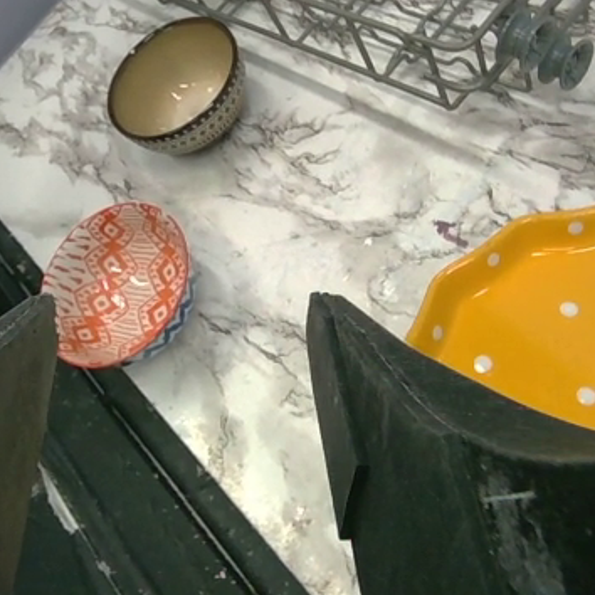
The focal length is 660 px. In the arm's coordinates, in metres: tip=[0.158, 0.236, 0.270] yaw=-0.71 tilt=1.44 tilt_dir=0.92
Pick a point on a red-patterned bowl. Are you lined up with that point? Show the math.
Red-patterned bowl: pixel (116, 276)
Where the gripper would land if it went straight down: (422, 494)
Gap right in the image ≈ -0.190 m
Gap up in the image ≈ 0.166 m
Image right, in the arm's axes = (cos(yaw), sin(yaw)) = (cos(-0.71), sin(-0.71)) = (0.758, -0.652)
Image up, in the arm's axes = (-sin(yaw), cos(yaw)) = (0.652, 0.758)
Move = gap right · image right + gap up · image up = -0.190 · (0.758, -0.652) + 0.166 · (0.652, 0.758) = (-0.036, 0.250) m
Goal = tip + move = (0.158, 0.236) + (-0.036, 0.250) = (0.122, 0.486) m
Distance to move = √((-0.036)² + 0.250²) = 0.253 m
Lined up (within 0.02 m)? 0.253 ≥ 0.02, so no
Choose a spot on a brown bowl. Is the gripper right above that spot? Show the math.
Brown bowl: pixel (177, 86)
Where the gripper would land if it went straight down: (422, 494)
Gap right in the image ≈ -0.136 m
Gap up in the image ≈ 0.324 m
Image right, in the arm's axes = (cos(yaw), sin(yaw)) = (cos(-0.71), sin(-0.71)) = (0.758, -0.652)
Image up, in the arm's axes = (-sin(yaw), cos(yaw)) = (0.652, 0.758)
Move = gap right · image right + gap up · image up = -0.136 · (0.758, -0.652) + 0.324 · (0.652, 0.758) = (0.108, 0.334) m
Goal = tip + move = (0.158, 0.236) + (0.108, 0.334) = (0.266, 0.570) m
Distance to move = √(0.108² + 0.334²) = 0.351 m
Lined up (within 0.02 m)? 0.351 ≥ 0.02, so no
